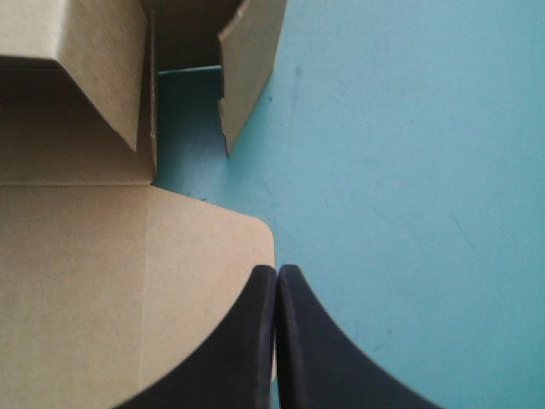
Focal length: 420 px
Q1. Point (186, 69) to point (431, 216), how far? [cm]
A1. 24.9 cm

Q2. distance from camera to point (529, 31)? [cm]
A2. 43.2 cm

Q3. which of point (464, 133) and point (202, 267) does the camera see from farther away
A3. point (464, 133)

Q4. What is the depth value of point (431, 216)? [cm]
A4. 36.5 cm

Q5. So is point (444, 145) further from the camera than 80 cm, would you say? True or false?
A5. false

